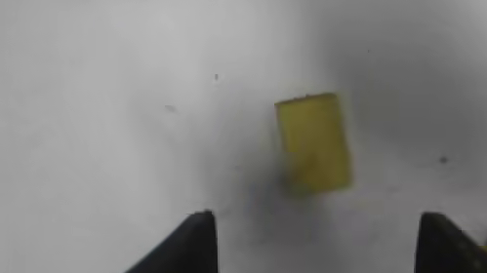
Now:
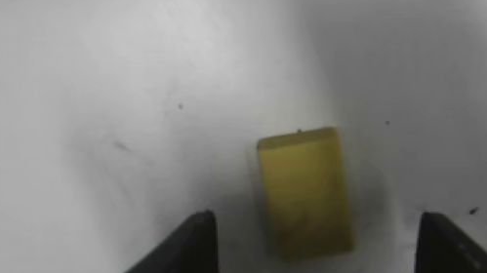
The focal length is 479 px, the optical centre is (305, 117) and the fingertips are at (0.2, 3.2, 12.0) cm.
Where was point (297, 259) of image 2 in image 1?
[306, 194]
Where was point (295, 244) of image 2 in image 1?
[303, 183]
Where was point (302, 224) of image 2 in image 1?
[310, 167]
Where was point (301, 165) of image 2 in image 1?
[309, 122]
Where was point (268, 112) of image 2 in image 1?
[283, 80]
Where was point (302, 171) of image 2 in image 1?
[310, 124]
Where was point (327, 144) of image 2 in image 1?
[330, 106]
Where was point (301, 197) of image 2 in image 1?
[309, 145]
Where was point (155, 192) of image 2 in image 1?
[197, 145]
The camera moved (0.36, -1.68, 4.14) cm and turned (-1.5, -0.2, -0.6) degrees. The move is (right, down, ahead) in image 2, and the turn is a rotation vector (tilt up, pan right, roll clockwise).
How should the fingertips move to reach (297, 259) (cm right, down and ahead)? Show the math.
Same point in image 1: (306, 194)
Lens distortion: small
Corrected for the turn = (306, 194) rotated by (1.5, 0.2, 0.6) degrees = (307, 181)
Parallax in y = 181 − 259 = -78 px
Pixels from centre = 181 − 117 = 64 px
Depth = (focal length × move down − pixels from centre × move ahead) / parallax = (479 × (-1.68) − 64 × 4.14) / (-78) = (-804.72 − 264.96) / (-78) = -1069.68 / (-78) = 13.7 cm
Right of the camera = (x − centre x) × depth / focal length = (297 − 305) × 13.7 / 479 = -0.2 cm
Down from the camera = (y − centre y) × depth / focal length = (259 − 117) × 13.7 / 479 = 4.1 cm
Offset = (right, down, depth) − fingertips = (-0.2, 4.1, 13.7) − (0.2, 3.2, 12.0) = (-0.4, 0.9, 1.7) cm
Between the fingers? maybe
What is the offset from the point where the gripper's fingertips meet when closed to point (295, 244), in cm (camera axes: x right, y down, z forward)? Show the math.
Same point in image 1: (303, 183)
Lens distortion: small
Corrected for the turn = (303, 183) rotated by (1.5, 0.2, 0.6) degrees = (304, 170)
Parallax in y = 170 − 244 = -74 px
Pixels from centre = 170 − 117 = 53 px
Depth = (focal length × move down − pixels from centre × move ahead) / parallax = (479 × (-1.68) − 53 × 4.14) / (-74) = (-804.72 − 219.42) / (-74) = -1024.14 / (-74) = 13.8 cm
Right of the camera = (x − centre x) × depth / focal length = (295 − 305) × 13.8 / 479 = -0.3 cm
Down from the camera = (y − centre y) × depth / focal length = (244 − 117) × 13.8 / 479 = 3.7 cm
Offset = (right, down, depth) − fingertips = (-0.3, 3.7, 13.8) − (0.2, 3.2, 12.0) = (-0.5, 0.5, 1.8) cm
Between the fingers? maybe
